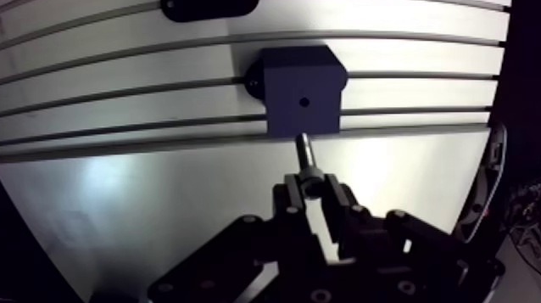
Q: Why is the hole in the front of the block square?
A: The hole in the front of the block is actually round, not square.
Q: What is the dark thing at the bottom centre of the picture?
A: It's a black robot gripper with jointed fingers.
Q: How far is the spot at pixel (113, 212) from me, looking through this camera? Roughly is fine.
A: 465 millimetres
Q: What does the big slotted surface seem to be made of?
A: Silvery metal, perhaps aluminium
